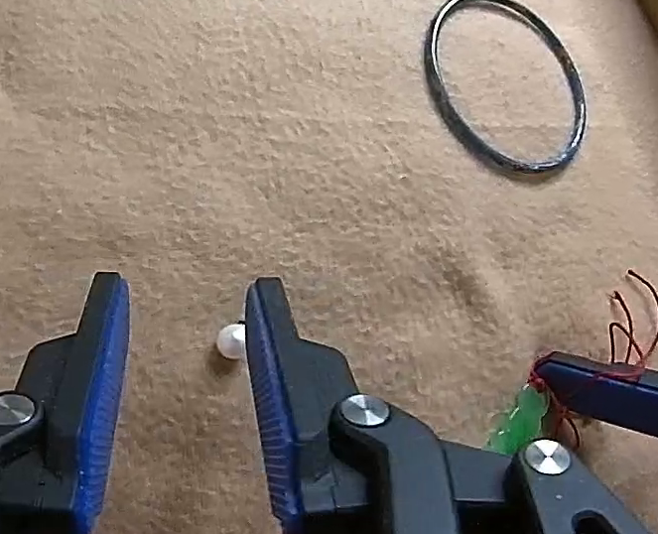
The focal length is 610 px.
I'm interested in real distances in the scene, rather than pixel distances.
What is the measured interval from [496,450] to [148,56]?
15.3 cm

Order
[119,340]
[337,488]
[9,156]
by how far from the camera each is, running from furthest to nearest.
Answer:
[9,156] → [119,340] → [337,488]

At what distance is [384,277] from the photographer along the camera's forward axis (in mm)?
171

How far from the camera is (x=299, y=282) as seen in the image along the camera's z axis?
161mm

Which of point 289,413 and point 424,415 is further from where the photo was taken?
point 424,415

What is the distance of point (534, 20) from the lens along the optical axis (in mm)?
214

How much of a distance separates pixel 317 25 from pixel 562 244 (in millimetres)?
109

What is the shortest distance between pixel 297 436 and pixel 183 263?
0.080m

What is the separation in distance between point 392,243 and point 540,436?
0.260 feet

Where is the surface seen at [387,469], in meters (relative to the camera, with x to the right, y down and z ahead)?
(0.009, 0.026, 0.077)

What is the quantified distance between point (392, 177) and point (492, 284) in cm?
4.5

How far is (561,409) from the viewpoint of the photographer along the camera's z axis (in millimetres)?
185

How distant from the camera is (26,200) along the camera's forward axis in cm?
13.7

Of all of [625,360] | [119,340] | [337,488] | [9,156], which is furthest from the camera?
[625,360]

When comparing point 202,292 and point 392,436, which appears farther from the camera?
point 202,292

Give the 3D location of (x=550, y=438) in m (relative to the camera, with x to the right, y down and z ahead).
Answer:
(0.072, 0.056, 0.183)

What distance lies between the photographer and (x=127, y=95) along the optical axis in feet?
0.499

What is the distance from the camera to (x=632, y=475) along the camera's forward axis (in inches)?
7.66

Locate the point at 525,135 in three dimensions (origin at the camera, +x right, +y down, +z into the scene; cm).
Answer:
(6.9, -4.2, 20.0)

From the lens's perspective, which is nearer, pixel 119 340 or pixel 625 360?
pixel 119 340

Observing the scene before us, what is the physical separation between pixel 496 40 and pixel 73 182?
15.3cm

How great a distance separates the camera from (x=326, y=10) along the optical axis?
181 mm

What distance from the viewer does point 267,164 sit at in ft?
0.537
